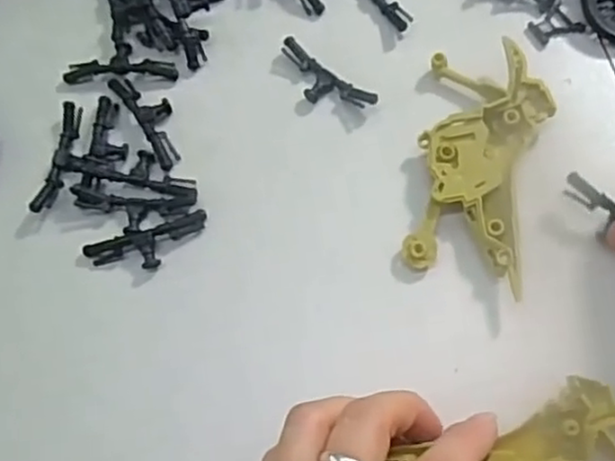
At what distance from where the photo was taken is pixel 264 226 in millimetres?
281

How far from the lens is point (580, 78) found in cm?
28.4

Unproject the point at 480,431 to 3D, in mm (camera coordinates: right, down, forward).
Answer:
(59, 67, 223)

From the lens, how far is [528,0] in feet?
0.972

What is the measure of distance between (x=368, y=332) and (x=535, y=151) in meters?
0.102

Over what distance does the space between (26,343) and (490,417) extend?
0.582ft

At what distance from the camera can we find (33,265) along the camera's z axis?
0.930 ft

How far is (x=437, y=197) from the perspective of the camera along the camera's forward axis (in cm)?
26.5

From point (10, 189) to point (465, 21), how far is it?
20.7cm

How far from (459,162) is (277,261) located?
3.26 inches

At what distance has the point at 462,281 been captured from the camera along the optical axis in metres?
0.263

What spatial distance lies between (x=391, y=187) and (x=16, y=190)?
6.09 inches

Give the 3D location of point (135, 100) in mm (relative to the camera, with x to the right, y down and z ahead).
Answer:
(-71, -55, 301)

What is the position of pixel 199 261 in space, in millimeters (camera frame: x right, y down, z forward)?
(-42, 13, 279)

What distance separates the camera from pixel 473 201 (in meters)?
0.260

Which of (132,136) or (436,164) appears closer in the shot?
(436,164)

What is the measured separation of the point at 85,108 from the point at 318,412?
0.167 meters

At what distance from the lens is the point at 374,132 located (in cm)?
28.7

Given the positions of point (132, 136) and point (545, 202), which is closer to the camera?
point (545, 202)

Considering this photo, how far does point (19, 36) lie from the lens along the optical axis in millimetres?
320

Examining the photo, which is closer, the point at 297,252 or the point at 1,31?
the point at 297,252
